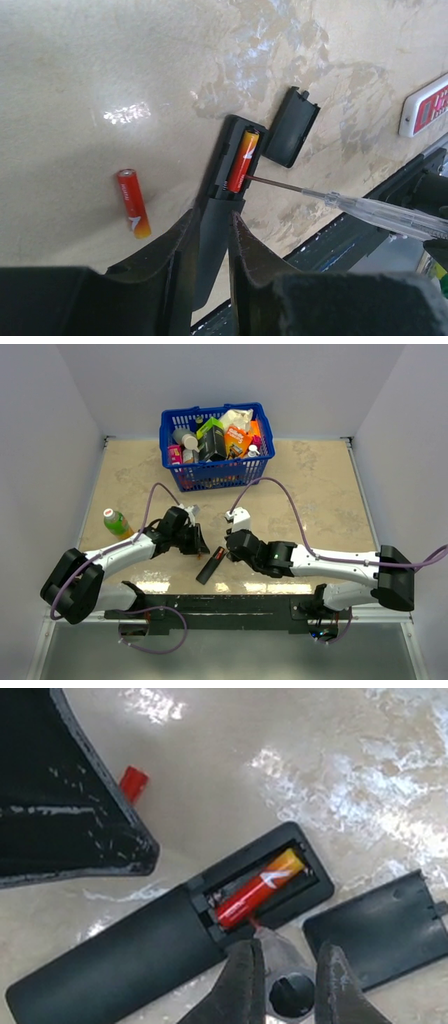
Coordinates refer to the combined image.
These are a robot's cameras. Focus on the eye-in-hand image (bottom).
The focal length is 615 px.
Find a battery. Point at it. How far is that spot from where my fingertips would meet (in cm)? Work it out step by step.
Where the fingertips would meet: pixel (292, 959), depth ≈ 14.9 cm
Battery: pixel (254, 892), depth ≈ 25.7 cm
Forward = object depth − fingertip depth = 25.7 − 14.9 = 10.8 cm
Right of the fingertips ≈ -1.7 cm
Down from the fingertips ≈ -1.5 cm
Total distance = √(forward² + right² + down²) = √(10.8² + (-1.7)² + (-1.5)²) = 11.0 cm
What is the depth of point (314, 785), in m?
0.270
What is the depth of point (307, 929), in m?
0.262
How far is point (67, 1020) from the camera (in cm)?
26.5
